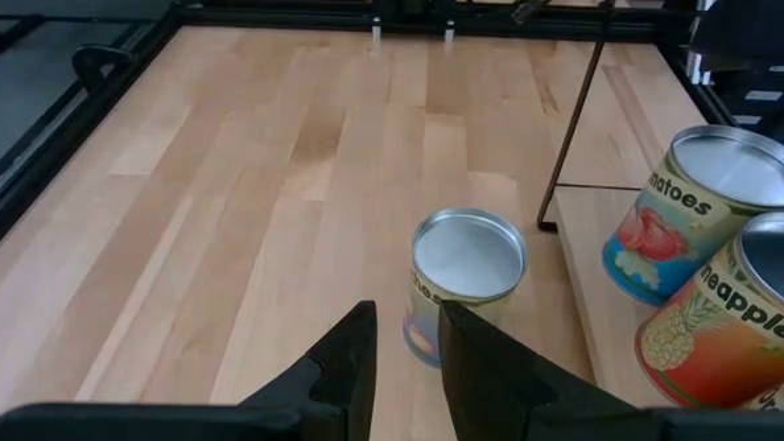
Q: For a straight-on approach to the pineapple can seen at (709, 342), what lateral and vertical repositioning does the gripper need first?
(A) 0.162m to the left, 0.064m down (B) 0.162m to the left, 0.064m up (C) 0.162m to the right, 0.064m up (D) 0.162m to the right, 0.064m down
A: (D) 0.162m to the right, 0.064m down
Q: How far to go forward till I'm level with the pineapple can seen at (709, 342)?
(A) 0.048m (B) 0.086m
A: (B) 0.086m
